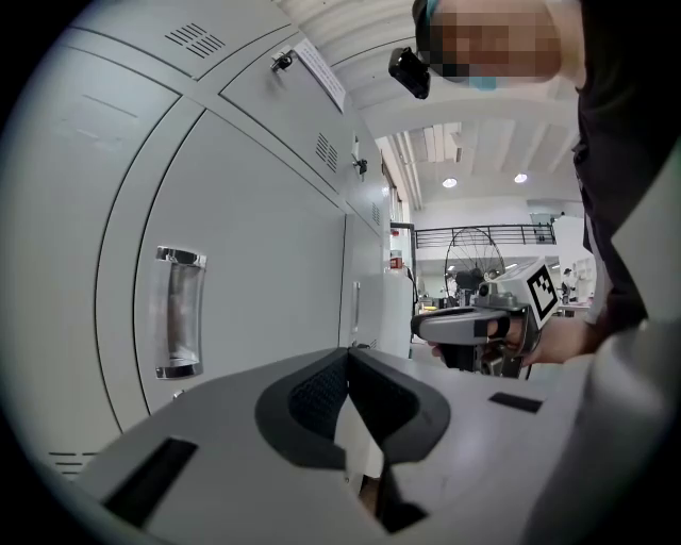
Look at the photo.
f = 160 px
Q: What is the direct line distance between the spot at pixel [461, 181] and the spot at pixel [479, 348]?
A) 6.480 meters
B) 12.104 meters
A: A)
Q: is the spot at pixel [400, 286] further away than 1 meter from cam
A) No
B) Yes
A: A)
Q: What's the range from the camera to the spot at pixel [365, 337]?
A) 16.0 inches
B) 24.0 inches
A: A)
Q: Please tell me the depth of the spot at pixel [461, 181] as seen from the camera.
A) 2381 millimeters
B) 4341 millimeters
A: B)
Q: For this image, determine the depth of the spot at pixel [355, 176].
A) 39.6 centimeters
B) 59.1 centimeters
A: A)
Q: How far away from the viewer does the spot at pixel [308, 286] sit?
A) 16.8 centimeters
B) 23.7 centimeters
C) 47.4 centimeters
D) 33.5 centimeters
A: B)
